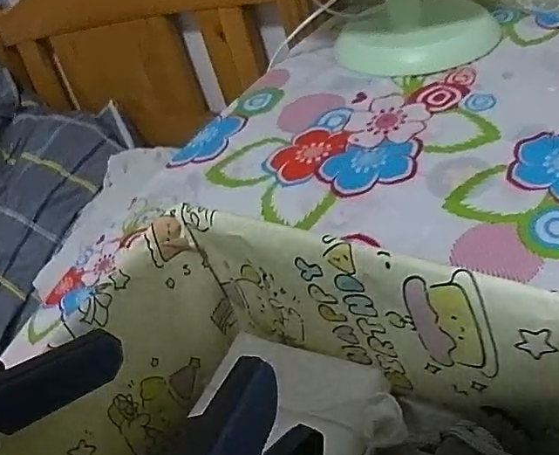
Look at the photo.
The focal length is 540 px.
distant one of the yellow cartoon-print fabric box seen at (439, 302), the spot at pixel (455, 122) ... the spot at pixel (455, 122)
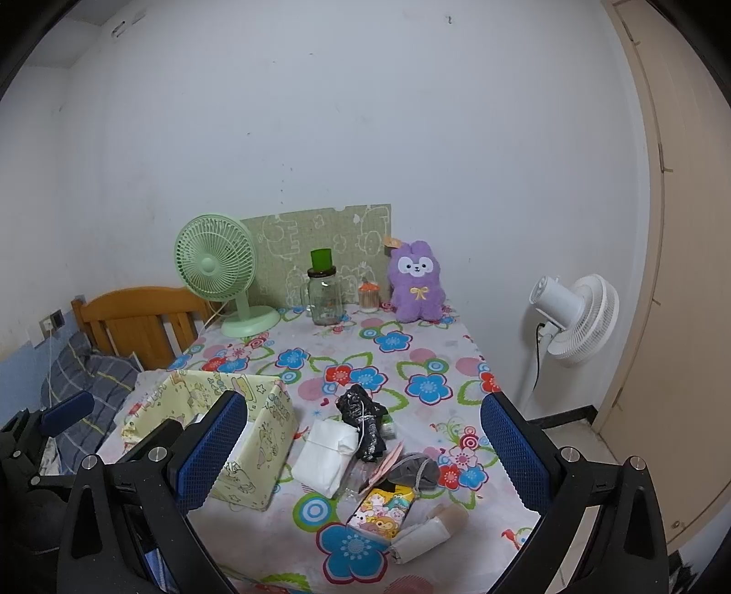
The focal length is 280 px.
distant one of the cartoon-print pack seen at (384, 505), the purple plush bunny seen at (415, 283) ... the purple plush bunny
